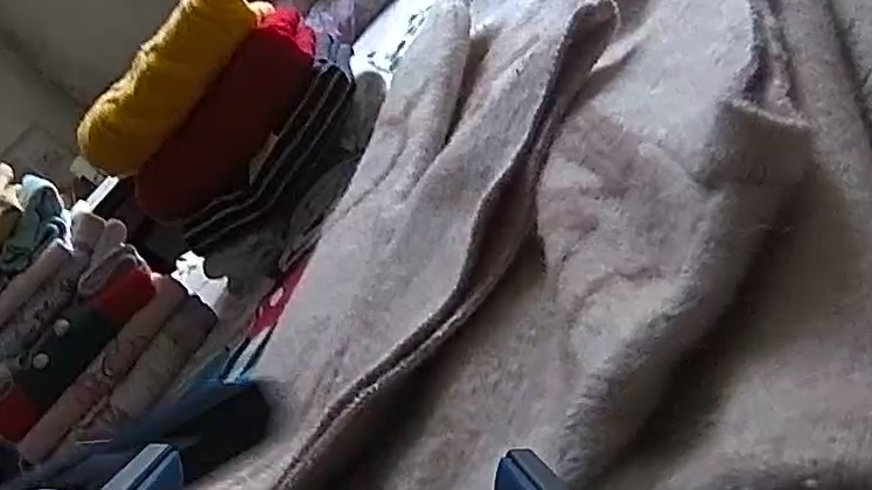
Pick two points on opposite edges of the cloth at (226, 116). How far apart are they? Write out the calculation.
True size: about 6.0 cm
Edges: (202, 97), (262, 145)
Apparent size = sqrt((262 - 202)^2 + (145 - 97)^2) = 77 px
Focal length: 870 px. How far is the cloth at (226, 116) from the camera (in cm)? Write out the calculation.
Depth = focal length * true size / apparent size = 870 * 6.0 / 77 = 67.8 cm
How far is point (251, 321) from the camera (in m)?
0.586
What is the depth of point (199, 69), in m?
0.657
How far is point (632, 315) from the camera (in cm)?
16.2
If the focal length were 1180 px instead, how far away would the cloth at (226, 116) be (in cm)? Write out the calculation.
Depth = focal length * true size / apparent size = 1180 * 6.0 / 77 = 91.9 cm
